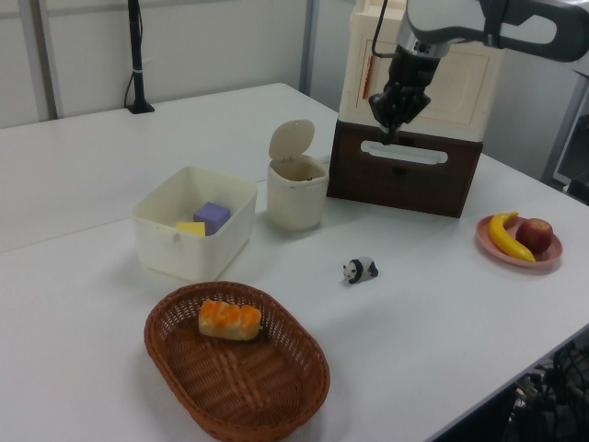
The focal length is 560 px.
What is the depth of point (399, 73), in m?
0.91
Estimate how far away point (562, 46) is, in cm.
62.6
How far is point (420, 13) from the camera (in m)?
0.74
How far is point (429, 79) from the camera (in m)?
0.92
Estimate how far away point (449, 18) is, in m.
0.71
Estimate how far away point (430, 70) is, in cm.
90.8
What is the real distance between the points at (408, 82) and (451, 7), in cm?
21.4
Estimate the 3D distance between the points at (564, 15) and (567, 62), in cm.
5.3
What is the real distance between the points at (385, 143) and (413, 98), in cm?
9.8
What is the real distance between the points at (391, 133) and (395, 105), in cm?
6.0
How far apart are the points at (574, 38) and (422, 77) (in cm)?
31.4
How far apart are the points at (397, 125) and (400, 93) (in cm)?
6.8
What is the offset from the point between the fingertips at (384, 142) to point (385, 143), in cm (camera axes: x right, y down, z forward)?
0.0, 0.3, -1.3
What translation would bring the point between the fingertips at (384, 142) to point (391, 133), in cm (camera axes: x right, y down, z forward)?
1.0, -1.2, -1.9
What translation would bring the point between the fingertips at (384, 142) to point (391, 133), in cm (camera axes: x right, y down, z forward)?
1.0, -1.3, -2.3
